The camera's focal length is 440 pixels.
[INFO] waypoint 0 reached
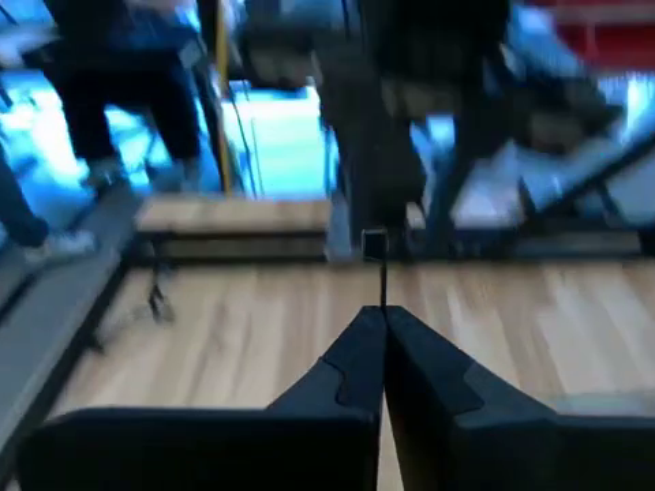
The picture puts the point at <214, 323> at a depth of 0.548 meters.
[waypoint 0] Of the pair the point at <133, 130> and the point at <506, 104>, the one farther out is the point at <133, 130>.
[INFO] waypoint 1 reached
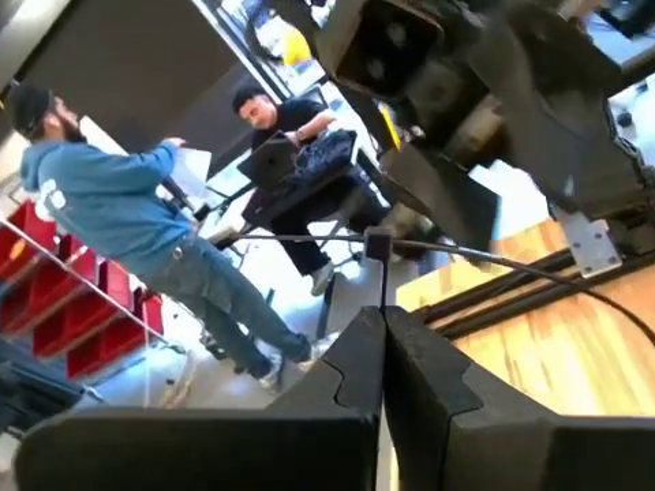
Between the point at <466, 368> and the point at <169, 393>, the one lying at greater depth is the point at <169, 393>.
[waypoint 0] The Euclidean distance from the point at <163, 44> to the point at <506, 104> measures 1.687 meters.
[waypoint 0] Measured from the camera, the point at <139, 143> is 2.452 meters away.
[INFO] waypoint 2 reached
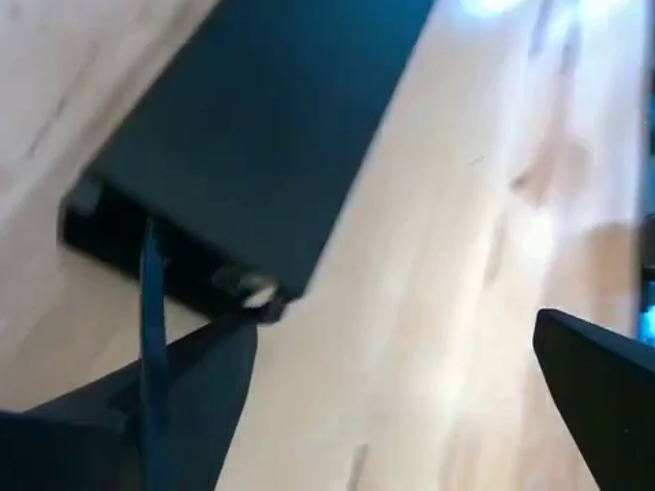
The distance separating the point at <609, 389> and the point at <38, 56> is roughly 0.148 meters.
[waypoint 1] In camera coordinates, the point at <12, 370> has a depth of 3.029 meters.
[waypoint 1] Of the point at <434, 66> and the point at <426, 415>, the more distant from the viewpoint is the point at <434, 66>.
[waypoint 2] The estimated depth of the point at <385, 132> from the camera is 0.177 meters.
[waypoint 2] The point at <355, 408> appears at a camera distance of 0.152 meters.
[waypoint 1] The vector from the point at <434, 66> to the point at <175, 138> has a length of 3.333 meters.
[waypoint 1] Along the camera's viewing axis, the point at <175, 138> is 3.255 meters out.
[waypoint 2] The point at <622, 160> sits 0.291 meters from the camera.
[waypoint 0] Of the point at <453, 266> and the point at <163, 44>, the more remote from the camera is the point at <163, 44>.
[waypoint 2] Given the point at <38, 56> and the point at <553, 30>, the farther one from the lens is the point at <553, 30>.
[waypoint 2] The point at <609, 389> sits 0.068 meters from the camera.
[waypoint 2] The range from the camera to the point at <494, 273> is 0.198 meters.
